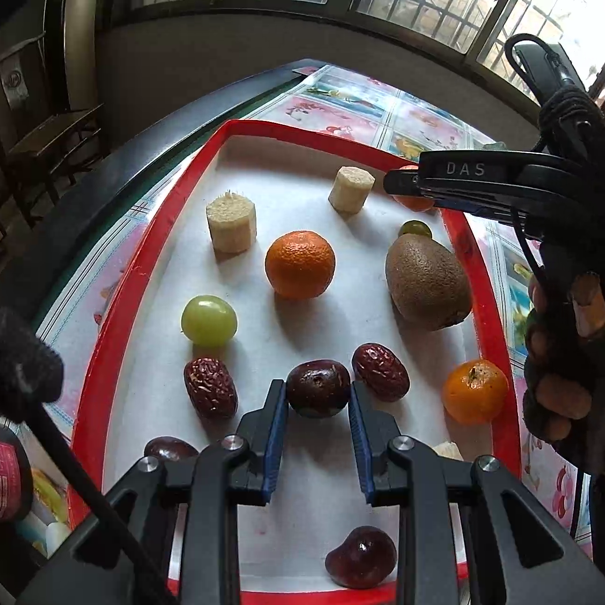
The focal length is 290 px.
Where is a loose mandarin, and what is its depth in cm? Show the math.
Position in the image: (299, 264)
Edge pixels: (291, 231), (309, 299)
Size in pixels = √((309 - 291)² + (299 - 231)²) = 70 px
True size ≈ 3.5 cm
Distance from the camera = focal length × true size / size in pixels = 290 × 3.5 / 70 = 14.5 cm
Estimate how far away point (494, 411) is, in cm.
12.4
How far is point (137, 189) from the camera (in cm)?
17.1
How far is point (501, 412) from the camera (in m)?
0.132
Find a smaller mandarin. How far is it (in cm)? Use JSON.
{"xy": [474, 391], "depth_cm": 12.4}
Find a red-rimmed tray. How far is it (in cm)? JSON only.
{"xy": [101, 344], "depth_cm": 9.4}
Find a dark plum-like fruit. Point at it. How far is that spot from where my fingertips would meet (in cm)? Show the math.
Where the fingertips would meet: pixel (317, 389), depth ≈ 13.1 cm
Dark plum-like fruit: pixel (318, 389), depth ≈ 11.0 cm
Forward = object depth - fingertip depth = 11.0 - 13.1 = -2.1 cm
Right of the fingertips ≈ 0.0 cm
Down from the fingertips ≈ -0.6 cm
Straight-line distance = √(forward² + right² + down²) = √((-2.1)² + 0.0² + (-0.6)²) = 2.2 cm
